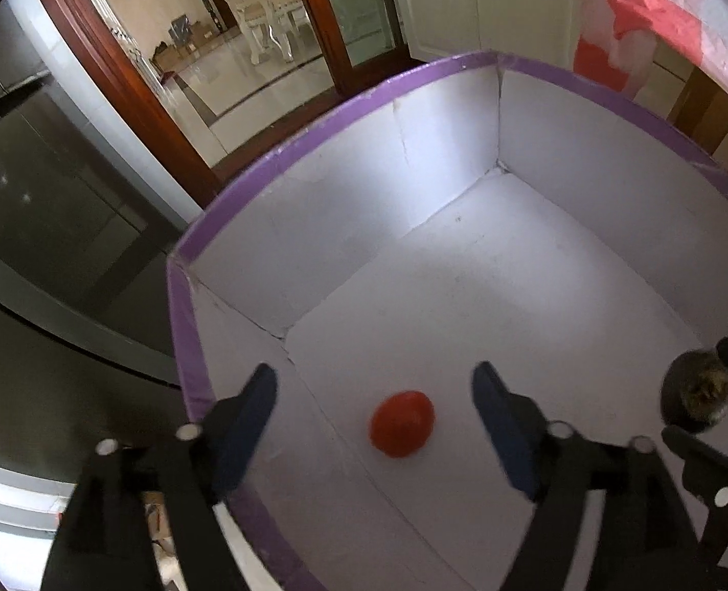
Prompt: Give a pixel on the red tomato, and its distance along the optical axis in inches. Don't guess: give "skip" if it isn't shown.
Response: x=401, y=423, 6 inches

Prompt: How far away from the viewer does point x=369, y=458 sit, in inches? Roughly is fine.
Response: ~7 inches

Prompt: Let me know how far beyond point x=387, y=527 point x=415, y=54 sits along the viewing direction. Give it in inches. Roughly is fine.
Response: ~35 inches

